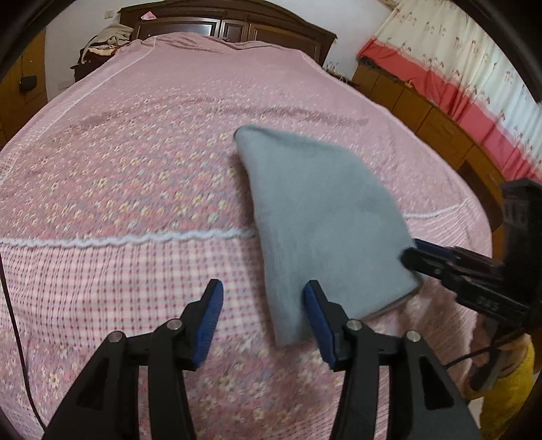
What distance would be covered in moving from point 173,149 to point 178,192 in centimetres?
6.9

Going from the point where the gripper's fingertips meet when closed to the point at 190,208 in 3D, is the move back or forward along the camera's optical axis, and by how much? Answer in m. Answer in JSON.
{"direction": "forward", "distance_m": 0.040}

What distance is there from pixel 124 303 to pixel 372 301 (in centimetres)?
17.4

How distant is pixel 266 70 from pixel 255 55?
0.580 m

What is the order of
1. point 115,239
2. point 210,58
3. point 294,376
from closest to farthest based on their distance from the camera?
point 294,376 → point 115,239 → point 210,58

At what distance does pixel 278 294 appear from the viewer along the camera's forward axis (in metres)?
0.114

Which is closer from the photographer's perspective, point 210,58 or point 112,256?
point 112,256

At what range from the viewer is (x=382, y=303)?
0.424ft

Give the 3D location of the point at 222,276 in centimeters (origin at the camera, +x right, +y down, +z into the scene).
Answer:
(-2.9, 3.3, 14.5)

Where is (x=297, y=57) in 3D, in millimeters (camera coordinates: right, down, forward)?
(266, -1344, 1185)

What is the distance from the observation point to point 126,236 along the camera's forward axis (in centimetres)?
13.9

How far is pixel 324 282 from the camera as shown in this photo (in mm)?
127

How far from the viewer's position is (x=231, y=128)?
10.18 inches

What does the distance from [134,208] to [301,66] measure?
4.862 ft

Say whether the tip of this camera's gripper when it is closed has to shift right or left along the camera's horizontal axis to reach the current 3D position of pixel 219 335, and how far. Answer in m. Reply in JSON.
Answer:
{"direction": "left", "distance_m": 0.028}

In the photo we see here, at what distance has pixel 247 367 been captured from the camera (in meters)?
0.110

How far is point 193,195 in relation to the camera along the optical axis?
0.178 metres

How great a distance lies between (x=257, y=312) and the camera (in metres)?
0.135

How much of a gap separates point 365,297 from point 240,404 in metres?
0.111

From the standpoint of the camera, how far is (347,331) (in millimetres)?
69

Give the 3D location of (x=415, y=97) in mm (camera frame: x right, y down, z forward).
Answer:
(1435, -1251, 1251)

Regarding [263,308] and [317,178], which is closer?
[263,308]

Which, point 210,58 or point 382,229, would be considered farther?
point 210,58

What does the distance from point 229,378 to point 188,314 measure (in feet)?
0.195

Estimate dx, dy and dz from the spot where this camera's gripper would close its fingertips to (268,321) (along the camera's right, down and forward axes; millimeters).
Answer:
(4, 28, 3)

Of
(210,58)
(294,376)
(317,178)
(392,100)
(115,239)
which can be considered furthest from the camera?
(392,100)

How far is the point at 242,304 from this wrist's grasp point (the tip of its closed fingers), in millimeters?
23
